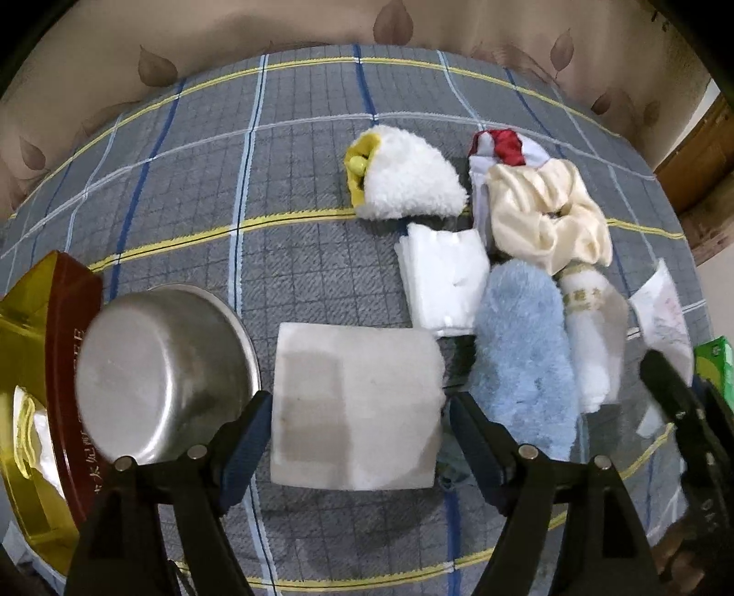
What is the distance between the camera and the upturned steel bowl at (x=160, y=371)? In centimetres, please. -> It's about 10 cm away.
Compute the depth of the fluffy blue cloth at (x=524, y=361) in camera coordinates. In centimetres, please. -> 11 cm or so.
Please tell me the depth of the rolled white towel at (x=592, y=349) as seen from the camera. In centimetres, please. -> It's 11 cm away.
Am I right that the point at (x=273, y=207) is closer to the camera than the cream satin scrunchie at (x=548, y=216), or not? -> no
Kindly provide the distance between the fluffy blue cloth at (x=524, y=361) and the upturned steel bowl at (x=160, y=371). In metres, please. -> I'd say 0.16 m.
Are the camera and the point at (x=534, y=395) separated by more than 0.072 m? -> yes
